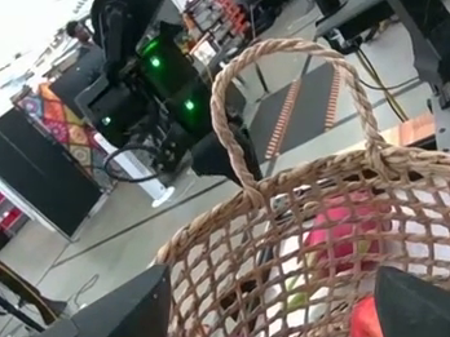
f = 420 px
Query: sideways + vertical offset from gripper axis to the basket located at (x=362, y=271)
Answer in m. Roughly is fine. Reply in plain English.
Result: The gripper should go 0.12 metres to the right and 0.16 metres down.
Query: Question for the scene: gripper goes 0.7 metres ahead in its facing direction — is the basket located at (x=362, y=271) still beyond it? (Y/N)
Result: N
